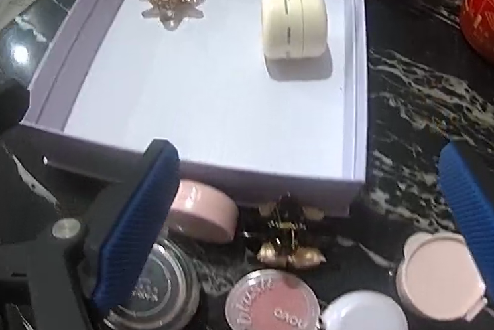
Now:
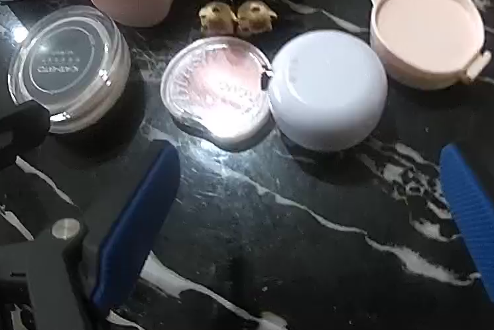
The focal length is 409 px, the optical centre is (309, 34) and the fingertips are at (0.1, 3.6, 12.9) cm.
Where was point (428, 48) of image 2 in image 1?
[440, 299]
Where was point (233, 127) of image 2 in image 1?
out of view
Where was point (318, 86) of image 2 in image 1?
out of view
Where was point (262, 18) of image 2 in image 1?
[314, 263]
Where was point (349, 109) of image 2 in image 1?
out of view
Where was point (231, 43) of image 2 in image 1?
[286, 278]
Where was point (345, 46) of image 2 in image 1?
[383, 311]
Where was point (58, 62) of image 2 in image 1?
[138, 287]
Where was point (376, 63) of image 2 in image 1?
[404, 324]
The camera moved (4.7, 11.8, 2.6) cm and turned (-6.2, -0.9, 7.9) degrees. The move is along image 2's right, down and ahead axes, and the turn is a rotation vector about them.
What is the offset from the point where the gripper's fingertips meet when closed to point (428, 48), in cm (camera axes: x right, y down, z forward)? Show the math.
In image 1: (440, 299)
Lens distortion: too large to triangulate
Estimated depth ≈ 19.0 cm
Right of the camera ≈ 5.7 cm
Down from the camera ≈ 0.6 cm
From the fingertips = (right, down, depth) − fingertips = (5.7, 0.6, 19.0) − (0.1, 3.6, 12.9) = (5.6, -3.0, 6.1) cm
Between the fingers? no
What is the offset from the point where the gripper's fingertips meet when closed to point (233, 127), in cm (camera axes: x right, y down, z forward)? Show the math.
In image 1: out of view, so can't triangulate
Estimated depth ≈ 17.6 cm
Right of the camera = (x − centre x) × depth / focal length = (233 − 309) × 17.6 / 409 = -3.3 cm
Down from the camera = (y − centre y) × depth / focal length = (127 − 34) × 17.6 / 409 = 4.0 cm
From the fingertips = (right, down, depth) − fingertips = (-3.3, 4.0, 17.6) − (0.1, 3.6, 12.9) = (-3.4, 0.4, 4.7) cm
Between the fingers? no
